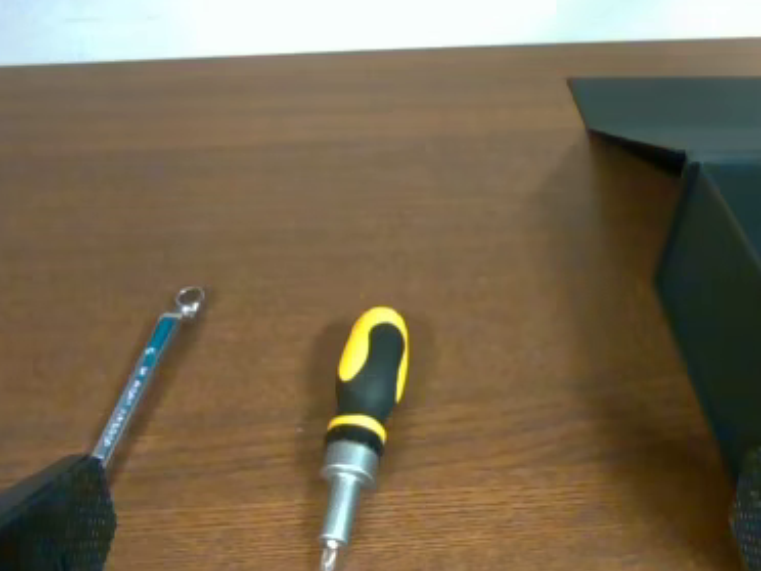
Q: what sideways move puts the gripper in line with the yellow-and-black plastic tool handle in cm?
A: 2.2 centimetres to the left.
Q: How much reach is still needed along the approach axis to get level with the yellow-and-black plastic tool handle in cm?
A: Roughly 16.5 centimetres.
